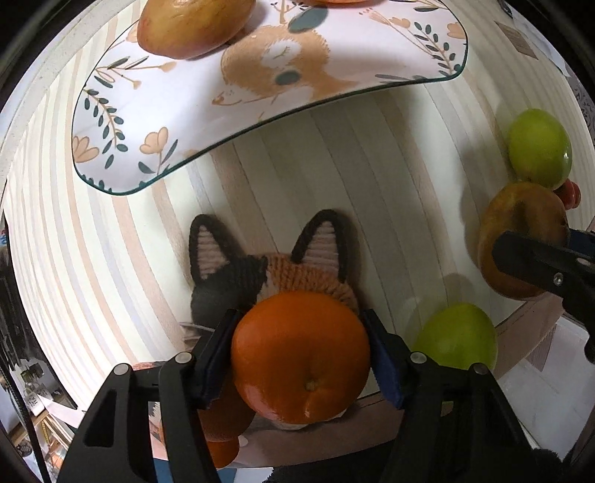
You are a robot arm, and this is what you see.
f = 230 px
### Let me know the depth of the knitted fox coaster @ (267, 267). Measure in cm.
12.1

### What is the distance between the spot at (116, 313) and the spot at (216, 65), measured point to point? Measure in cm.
19.0

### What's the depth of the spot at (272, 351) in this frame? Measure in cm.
7.8

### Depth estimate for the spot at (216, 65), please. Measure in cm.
9.3

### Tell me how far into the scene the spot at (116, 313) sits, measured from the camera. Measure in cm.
13.4

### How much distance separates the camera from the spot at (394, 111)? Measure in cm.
10.2

